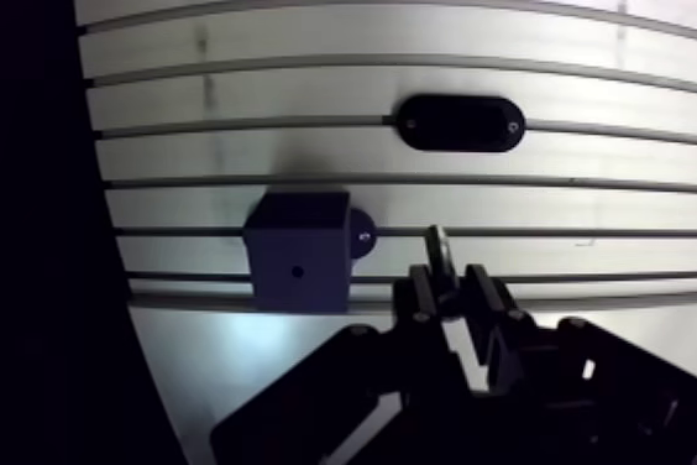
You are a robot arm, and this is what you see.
- Can you measure the black oval holder @ x=459, y=123 to the dark blue block @ x=297, y=254, in centimetres? Round it. Leave out the unit.
= 16
- Tell me how wide the dark blue block is. (in centimetres) Round it. Leave out the unit.
= 8
- What's the depth of the dark blue block in this frame, in centimetres? Round it. Leave out the unit.
= 35
